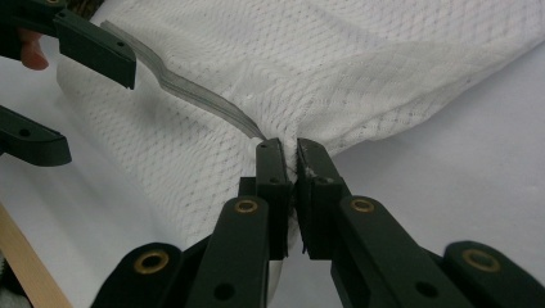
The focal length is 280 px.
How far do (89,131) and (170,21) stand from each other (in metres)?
0.11

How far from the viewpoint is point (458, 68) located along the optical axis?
135 mm

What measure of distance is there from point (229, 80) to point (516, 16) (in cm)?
15.7

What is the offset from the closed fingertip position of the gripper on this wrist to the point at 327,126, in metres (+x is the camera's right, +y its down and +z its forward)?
(0.017, -0.021, 0.020)

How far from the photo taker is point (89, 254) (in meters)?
0.19

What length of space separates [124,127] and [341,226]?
18.2 cm

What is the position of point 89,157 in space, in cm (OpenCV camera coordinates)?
(-14.4, 0.2, 21.9)

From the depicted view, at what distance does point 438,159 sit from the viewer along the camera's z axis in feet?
0.46

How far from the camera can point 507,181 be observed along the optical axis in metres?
0.13

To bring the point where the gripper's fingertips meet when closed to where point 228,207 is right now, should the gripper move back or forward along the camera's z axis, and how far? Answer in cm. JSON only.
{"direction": "back", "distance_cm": 3.9}

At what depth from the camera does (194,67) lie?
180mm

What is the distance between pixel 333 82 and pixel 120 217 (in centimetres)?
16.7

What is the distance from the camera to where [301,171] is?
0.09 m

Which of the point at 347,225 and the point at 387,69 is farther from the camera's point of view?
the point at 387,69

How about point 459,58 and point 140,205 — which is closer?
point 459,58

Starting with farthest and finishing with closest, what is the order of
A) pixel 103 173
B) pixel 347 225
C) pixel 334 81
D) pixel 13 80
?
pixel 13 80, pixel 103 173, pixel 334 81, pixel 347 225

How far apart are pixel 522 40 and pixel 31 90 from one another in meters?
0.38

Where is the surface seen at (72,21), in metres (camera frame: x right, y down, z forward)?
(-0.113, -0.076, 0.158)

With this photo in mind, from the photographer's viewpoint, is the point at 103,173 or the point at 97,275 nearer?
the point at 97,275

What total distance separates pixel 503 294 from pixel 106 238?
21.3 centimetres

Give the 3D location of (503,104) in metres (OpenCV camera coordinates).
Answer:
(0.117, -0.025, 0.140)

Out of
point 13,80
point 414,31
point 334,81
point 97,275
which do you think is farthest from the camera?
point 13,80

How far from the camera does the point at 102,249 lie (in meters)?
0.19

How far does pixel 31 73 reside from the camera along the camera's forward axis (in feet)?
0.91

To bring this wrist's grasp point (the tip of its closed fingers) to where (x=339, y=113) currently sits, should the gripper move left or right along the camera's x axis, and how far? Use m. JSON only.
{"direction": "right", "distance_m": 0.024}

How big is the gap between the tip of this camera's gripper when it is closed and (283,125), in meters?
0.03

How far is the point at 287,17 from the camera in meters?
0.20
